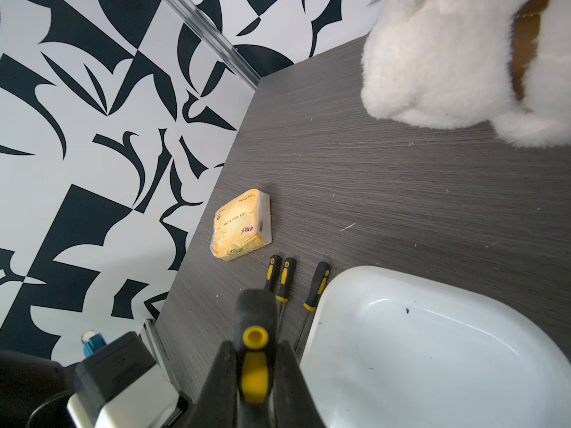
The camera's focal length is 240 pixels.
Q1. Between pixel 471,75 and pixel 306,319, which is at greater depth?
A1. pixel 306,319

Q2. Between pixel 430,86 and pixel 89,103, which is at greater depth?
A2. pixel 89,103

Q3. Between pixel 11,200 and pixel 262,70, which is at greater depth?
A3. pixel 262,70

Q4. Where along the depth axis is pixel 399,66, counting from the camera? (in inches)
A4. 9.1

